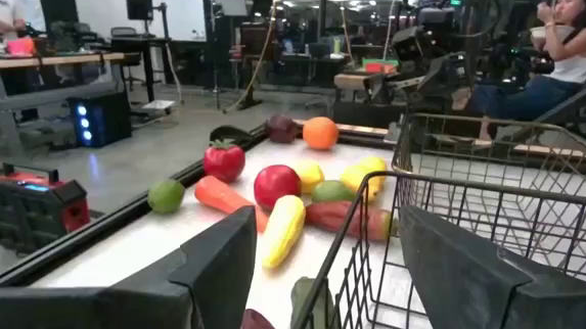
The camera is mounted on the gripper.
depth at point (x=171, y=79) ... 525.1 centimeters
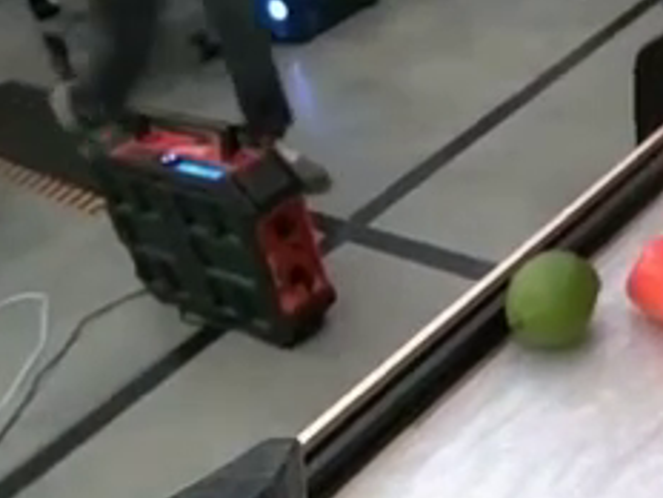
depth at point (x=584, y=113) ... 249.7 centimeters
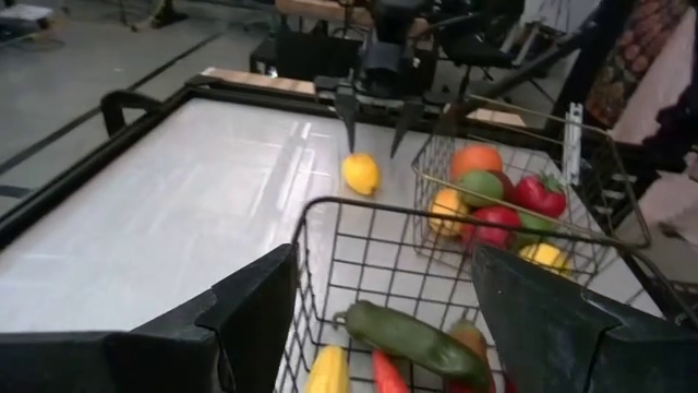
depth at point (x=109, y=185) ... 45.8 centimeters
